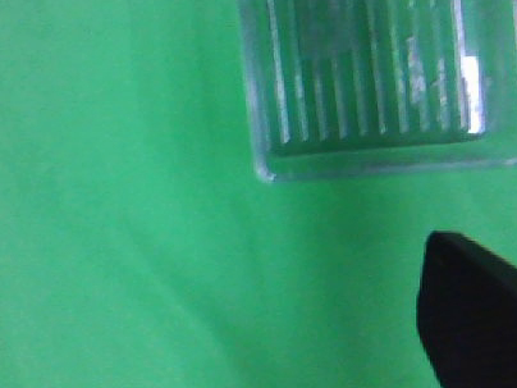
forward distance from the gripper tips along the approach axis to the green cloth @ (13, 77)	25.7 cm
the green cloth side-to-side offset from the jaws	left by 10.2 cm
